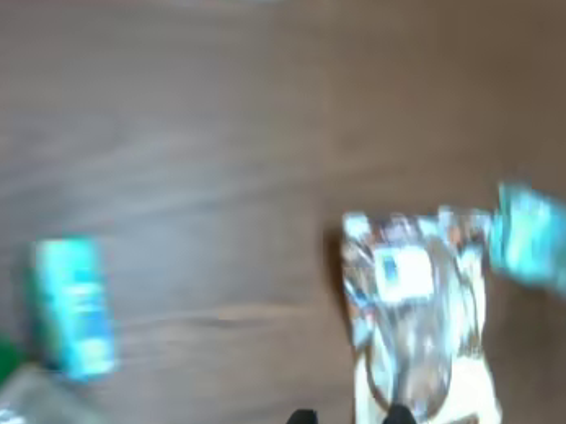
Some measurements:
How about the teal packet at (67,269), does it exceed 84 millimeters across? no
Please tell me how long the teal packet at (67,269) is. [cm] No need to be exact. My estimate is 7 centimeters.
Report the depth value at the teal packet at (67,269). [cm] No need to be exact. It's roughly 28 centimeters from the lens.
